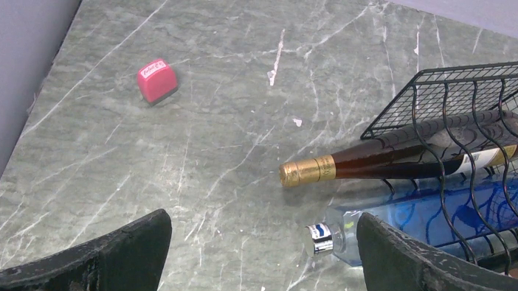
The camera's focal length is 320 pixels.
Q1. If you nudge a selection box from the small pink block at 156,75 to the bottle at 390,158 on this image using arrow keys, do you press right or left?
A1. right

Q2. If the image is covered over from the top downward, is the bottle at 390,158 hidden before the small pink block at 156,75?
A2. no

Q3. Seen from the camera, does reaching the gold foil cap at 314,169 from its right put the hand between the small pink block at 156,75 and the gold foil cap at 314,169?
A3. no

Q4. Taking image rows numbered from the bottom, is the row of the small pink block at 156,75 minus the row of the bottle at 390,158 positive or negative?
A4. positive

